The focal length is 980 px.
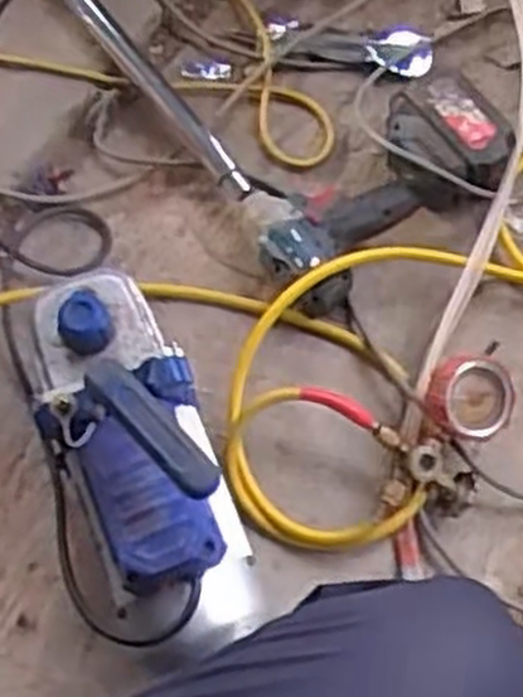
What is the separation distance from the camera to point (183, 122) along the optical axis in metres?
0.989

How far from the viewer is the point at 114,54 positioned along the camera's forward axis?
1009mm

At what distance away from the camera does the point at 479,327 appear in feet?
3.102

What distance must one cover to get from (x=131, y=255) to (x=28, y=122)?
0.579 ft

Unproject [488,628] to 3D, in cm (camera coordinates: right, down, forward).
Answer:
(13.0, 16.0, 56.8)

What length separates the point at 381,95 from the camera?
1.027 metres

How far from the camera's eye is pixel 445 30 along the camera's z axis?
1.060 m

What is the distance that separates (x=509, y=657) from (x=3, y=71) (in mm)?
758

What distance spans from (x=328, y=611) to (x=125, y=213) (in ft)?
1.697

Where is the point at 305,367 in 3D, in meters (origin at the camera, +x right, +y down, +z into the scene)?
(0.042, 0.018, 0.935)

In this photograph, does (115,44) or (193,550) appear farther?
(115,44)

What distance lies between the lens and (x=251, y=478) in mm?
884

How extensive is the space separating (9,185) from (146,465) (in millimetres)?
403

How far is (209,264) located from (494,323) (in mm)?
283

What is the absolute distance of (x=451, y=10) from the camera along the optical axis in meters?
1.058

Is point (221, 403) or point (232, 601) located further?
point (221, 403)

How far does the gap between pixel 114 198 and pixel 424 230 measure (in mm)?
311

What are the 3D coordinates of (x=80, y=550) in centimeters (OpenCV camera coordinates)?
(-15.7, 17.4, 85.5)

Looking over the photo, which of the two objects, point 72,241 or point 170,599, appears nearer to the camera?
point 170,599

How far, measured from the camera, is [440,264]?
0.941 meters

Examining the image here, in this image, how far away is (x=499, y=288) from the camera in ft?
3.111

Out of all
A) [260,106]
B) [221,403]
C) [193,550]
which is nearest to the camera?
[193,550]

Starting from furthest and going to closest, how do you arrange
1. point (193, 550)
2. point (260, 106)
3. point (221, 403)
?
point (260, 106) > point (221, 403) > point (193, 550)
